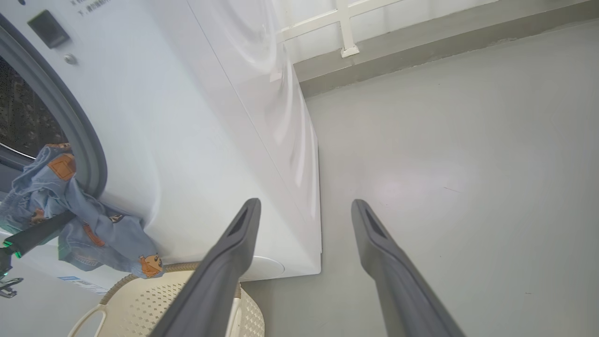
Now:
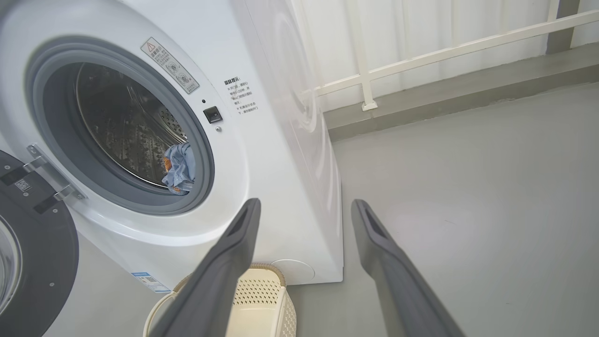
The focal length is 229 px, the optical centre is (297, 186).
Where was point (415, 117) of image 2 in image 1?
[402, 63]
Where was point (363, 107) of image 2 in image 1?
[342, 53]
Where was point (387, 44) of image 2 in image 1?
out of view
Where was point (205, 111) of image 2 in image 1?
[32, 24]
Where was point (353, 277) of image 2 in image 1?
[334, 266]
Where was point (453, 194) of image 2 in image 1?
[452, 154]
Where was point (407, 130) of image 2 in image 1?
[394, 79]
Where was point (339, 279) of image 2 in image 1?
[317, 271]
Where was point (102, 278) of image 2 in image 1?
[44, 276]
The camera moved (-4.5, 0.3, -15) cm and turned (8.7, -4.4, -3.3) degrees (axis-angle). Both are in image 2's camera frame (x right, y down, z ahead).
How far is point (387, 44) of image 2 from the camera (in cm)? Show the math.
Same point in image 1: out of view, so can't triangulate
Depth ≈ 106.7 cm
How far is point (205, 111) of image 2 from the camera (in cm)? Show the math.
Same point in image 1: (32, 24)
Lens distortion: too large to triangulate
Depth ≈ 34.4 cm
